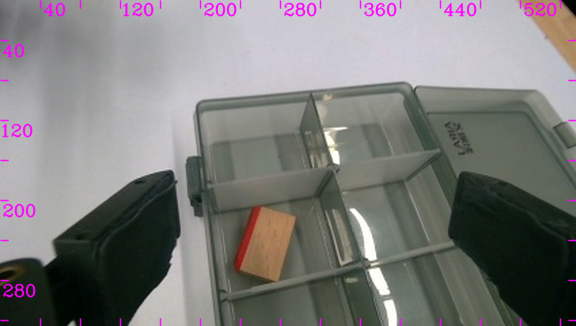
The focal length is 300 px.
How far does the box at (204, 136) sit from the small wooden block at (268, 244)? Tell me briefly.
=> Close to 6.4 centimetres.
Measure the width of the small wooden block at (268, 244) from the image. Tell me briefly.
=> Around 2.4 centimetres across.
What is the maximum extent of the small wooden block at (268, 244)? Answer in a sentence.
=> It's 3.5 centimetres long.
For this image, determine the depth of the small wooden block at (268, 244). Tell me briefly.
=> About 15.4 centimetres.
